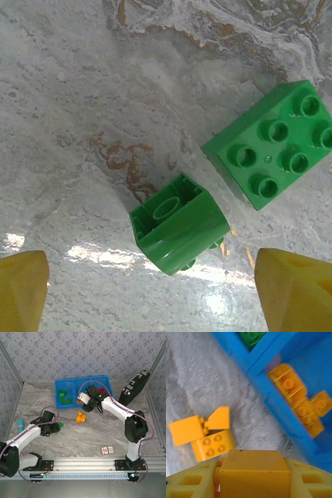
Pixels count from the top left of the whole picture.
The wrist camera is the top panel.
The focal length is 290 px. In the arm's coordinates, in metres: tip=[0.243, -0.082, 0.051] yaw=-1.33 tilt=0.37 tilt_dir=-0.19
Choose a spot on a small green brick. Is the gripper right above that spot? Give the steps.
Small green brick: at (179, 230)
Going straight down, the gripper lands at: (146, 255)
Gap right in the image ≈ 0.012 m
Gap up in the image ≈ 0.008 m
Image right, in the arm's axes = (cos(yaw), sin(yaw)) = (cos(-1.33), sin(-1.33)) = (0.238, -0.971)
Image up, in the arm's axes = (-sin(yaw), cos(yaw)) = (0.971, 0.238)
Move = gap right × image right + gap up × image up = 0.012 × (0.238, -0.971) + 0.008 × (0.971, 0.238) = (0.011, -0.010) m
Goal = tip + move = (0.243, -0.082) + (0.011, -0.010) = (0.254, -0.092) m
Distance to move = √(0.011² + (-0.010)²) = 0.015 m
Lined up (within 0.02 m)? 0.015 < 0.02, so yes
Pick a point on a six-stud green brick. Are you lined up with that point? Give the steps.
Six-stud green brick: at (274, 143)
Going straight down, the gripper lands at: (146, 255)
Gap right in the image ≈ 0.054 m
Gap up in the image ≈ 0.038 m
Image right, in the arm's axes = (cos(yaw), sin(yaw)) = (cos(-1.33), sin(-1.33)) = (0.238, -0.971)
Image up, in the arm's axes = (-sin(yaw), cos(yaw)) = (0.971, 0.238)
Move = gap right × image right + gap up × image up = 0.054 × (0.238, -0.971) + 0.038 × (0.971, 0.238) = (0.050, -0.043) m
Goal = tip + move = (0.243, -0.082) + (0.050, -0.043) = (0.293, -0.125) m
Distance to move = √(0.050² + (-0.043)²) = 0.066 m
Lined up (within 0.02 m)? 0.066 ≥ 0.02, so no
